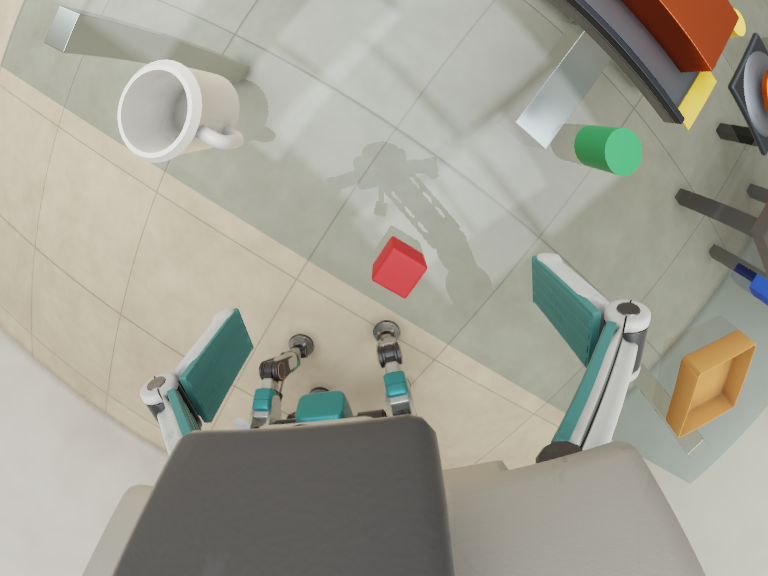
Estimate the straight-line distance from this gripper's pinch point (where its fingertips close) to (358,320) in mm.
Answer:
1133

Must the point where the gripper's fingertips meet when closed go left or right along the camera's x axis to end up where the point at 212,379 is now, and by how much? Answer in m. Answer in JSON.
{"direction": "left", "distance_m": 0.073}

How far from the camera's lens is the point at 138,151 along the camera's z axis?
0.23m

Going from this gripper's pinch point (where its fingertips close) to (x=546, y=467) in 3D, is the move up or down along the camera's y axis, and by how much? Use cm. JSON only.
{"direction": "down", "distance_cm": 1.9}

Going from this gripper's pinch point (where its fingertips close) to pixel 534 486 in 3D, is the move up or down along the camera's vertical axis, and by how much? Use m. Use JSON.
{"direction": "down", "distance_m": 0.020}

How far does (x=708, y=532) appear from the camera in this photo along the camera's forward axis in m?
0.74

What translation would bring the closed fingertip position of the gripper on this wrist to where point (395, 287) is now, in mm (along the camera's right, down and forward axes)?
(11, -8, 176)

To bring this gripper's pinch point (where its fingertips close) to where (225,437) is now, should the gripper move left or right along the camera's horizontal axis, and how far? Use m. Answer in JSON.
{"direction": "left", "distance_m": 0.018}

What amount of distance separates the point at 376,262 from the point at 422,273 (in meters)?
0.05

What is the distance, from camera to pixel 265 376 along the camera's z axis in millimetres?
1033

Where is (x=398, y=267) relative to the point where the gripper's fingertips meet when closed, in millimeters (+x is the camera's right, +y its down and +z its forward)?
(13, -27, 167)

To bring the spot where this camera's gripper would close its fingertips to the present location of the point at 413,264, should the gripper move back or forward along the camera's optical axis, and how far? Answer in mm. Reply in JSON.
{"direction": "forward", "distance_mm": 166}

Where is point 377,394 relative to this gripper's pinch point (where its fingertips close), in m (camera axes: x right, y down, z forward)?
(-0.027, 0.426, 1.274)

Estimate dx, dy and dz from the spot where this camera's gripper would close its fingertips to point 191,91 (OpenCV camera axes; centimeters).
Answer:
(-14.4, -15.5, 4.7)

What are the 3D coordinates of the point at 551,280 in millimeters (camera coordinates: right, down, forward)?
(69, -3, 140)

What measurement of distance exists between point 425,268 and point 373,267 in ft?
0.18

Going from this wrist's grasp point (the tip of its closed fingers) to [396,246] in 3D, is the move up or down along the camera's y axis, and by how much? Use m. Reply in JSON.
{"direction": "up", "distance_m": 0.046}

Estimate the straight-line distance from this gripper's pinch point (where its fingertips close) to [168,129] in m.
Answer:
0.29

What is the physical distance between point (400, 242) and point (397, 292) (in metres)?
0.05

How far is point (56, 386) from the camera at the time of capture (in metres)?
1.44
